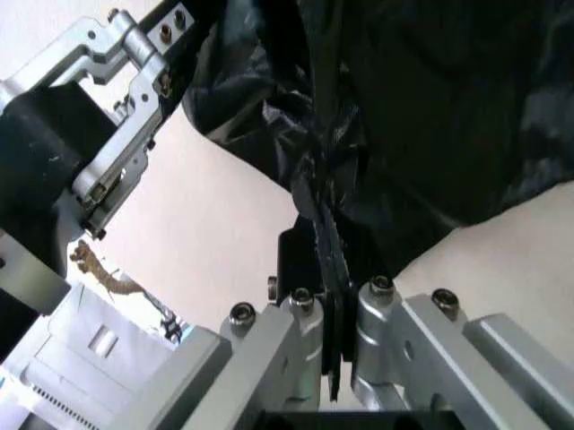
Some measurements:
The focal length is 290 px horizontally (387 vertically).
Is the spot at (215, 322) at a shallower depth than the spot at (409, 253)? no
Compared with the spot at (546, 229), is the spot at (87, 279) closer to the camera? no
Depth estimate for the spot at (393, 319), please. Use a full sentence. The distance between the camera and the spot at (393, 319) comes out to 8.4cm.
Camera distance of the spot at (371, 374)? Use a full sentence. The range from the camera to the spot at (371, 374) is 9.2cm.
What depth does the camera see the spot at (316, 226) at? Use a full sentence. The photo places the spot at (316, 226) at a depth of 13.1cm.
